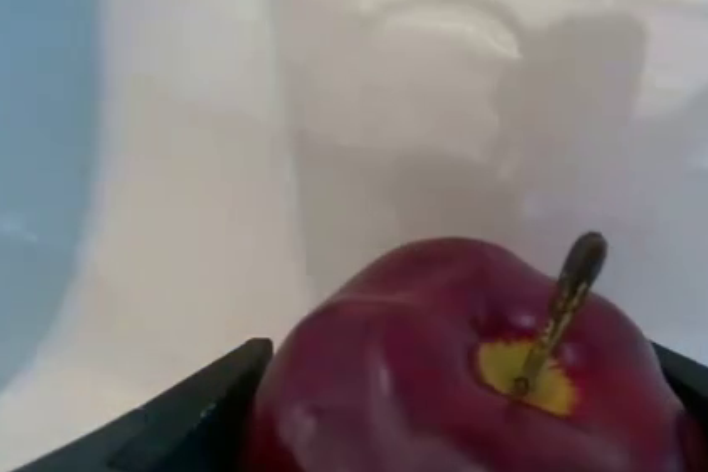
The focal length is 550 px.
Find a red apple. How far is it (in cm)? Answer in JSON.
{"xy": [480, 405], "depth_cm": 6.7}
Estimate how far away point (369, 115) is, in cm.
13.2
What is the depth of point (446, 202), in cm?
13.3
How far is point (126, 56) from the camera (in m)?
0.149
